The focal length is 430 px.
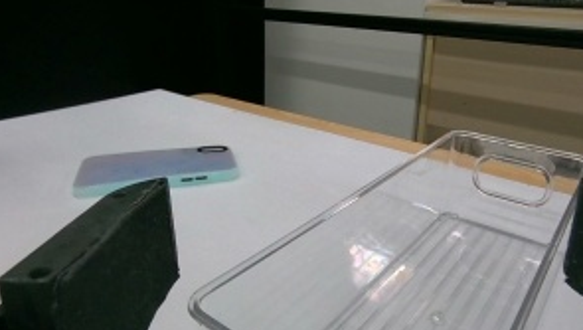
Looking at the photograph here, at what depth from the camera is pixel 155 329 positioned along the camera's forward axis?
0.238 m

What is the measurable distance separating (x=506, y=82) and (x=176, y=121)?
44.59 inches

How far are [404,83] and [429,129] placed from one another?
0.655 ft

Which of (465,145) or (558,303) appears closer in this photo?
(558,303)

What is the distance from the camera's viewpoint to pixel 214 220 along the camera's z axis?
0.348 metres

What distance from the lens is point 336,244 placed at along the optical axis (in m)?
0.219

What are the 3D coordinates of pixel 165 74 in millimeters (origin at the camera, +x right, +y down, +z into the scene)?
(-463, -336, 1638)

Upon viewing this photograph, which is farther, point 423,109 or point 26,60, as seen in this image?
point 423,109

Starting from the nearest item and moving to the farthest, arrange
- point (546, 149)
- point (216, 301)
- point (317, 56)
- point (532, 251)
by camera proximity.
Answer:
point (216, 301) < point (546, 149) < point (532, 251) < point (317, 56)

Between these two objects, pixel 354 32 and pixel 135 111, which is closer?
pixel 135 111

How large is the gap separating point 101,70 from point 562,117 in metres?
1.480

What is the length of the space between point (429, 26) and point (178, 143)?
0.860 meters

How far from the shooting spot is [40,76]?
4.417 feet

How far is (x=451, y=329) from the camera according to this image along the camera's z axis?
22.6 cm

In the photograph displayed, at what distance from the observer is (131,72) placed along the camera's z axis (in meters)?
1.549

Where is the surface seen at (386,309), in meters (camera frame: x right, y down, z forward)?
(0.055, 0.084, 0.244)

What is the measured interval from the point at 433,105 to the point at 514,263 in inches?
52.02

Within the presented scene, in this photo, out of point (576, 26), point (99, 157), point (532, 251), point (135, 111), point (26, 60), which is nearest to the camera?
point (532, 251)

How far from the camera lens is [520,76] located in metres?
1.288

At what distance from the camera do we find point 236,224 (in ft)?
1.118

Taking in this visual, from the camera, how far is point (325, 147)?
0.499 metres

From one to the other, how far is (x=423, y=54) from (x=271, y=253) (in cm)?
142.7

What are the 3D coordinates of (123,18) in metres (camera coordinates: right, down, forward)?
(-0.554, -0.487, 1.483)
